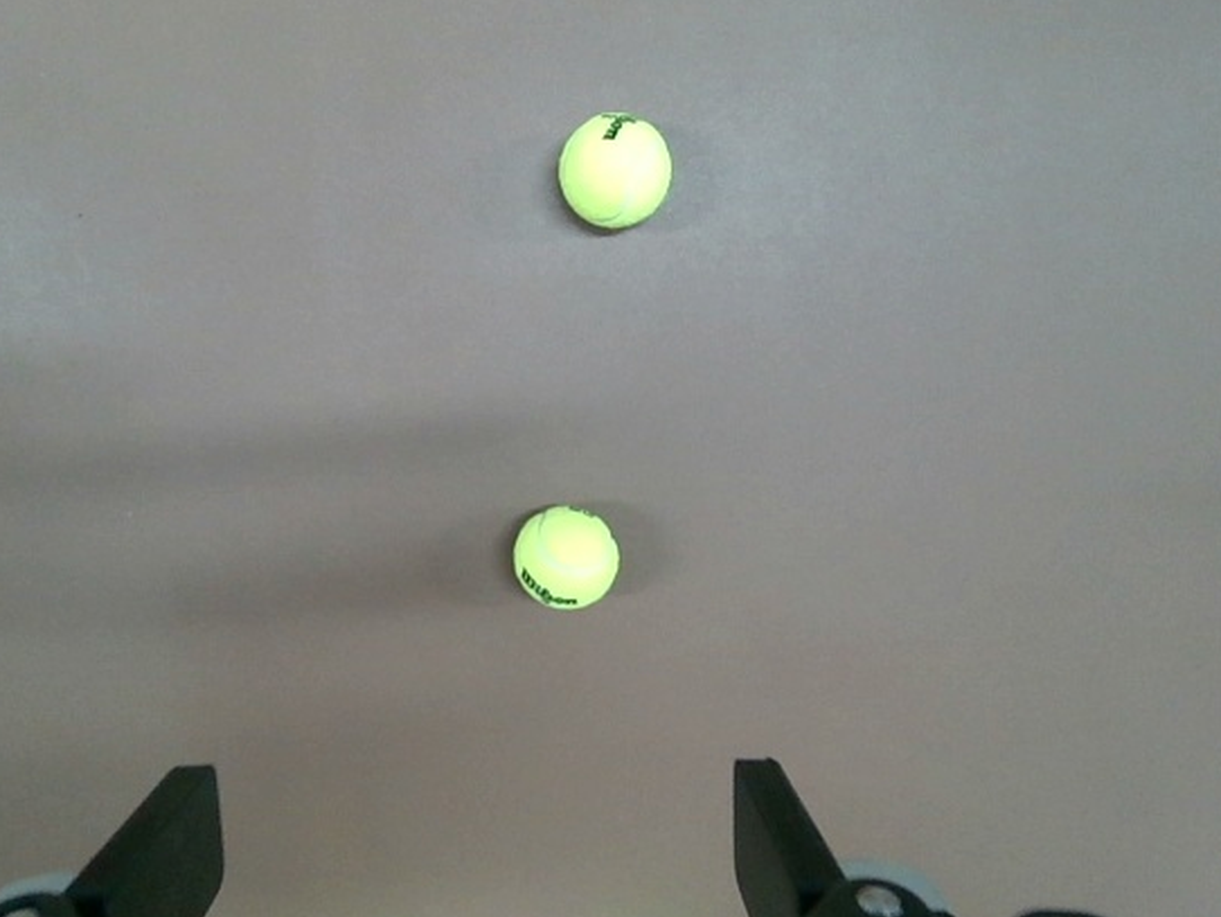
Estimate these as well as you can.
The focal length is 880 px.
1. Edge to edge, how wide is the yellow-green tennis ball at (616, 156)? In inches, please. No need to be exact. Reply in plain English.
Measured across, the yellow-green tennis ball at (616, 156) comes to 3 in.
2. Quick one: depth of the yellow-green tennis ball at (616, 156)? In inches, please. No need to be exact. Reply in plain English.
The yellow-green tennis ball at (616, 156) is at a depth of 20 in.
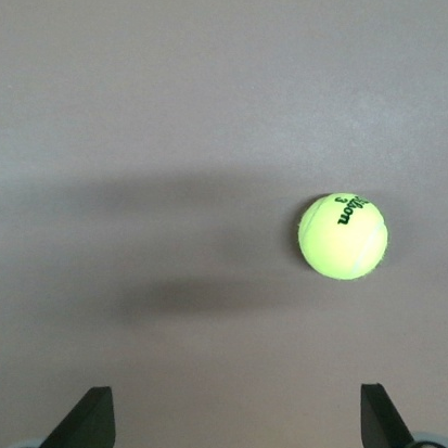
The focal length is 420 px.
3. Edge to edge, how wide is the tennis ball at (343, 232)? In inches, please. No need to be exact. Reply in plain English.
Measured across, the tennis ball at (343, 232) comes to 3 in.
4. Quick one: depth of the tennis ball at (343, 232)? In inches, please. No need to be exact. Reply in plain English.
The tennis ball at (343, 232) is at a depth of 12 in.
